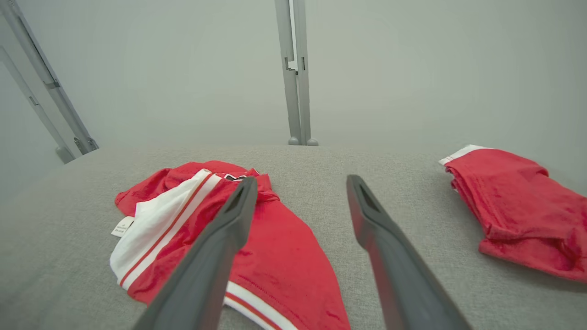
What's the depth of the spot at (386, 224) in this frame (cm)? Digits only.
8.0
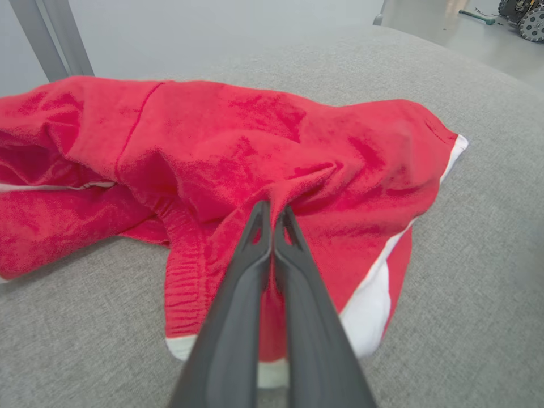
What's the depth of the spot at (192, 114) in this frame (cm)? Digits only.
13.2
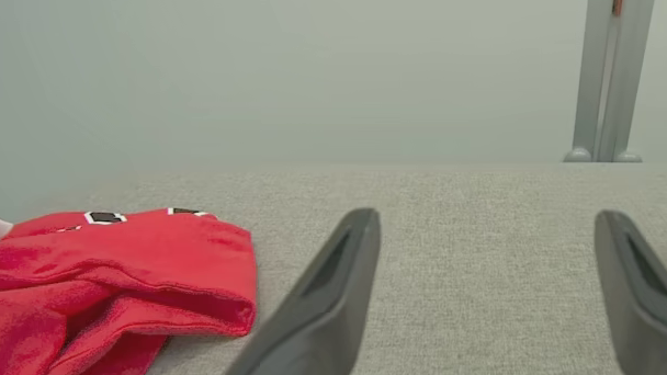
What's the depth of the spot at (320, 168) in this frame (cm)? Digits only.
44.3
